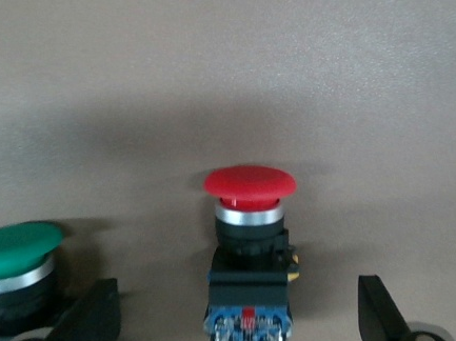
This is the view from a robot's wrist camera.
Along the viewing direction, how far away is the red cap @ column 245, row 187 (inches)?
6.8

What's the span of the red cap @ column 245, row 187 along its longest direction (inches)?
1.6

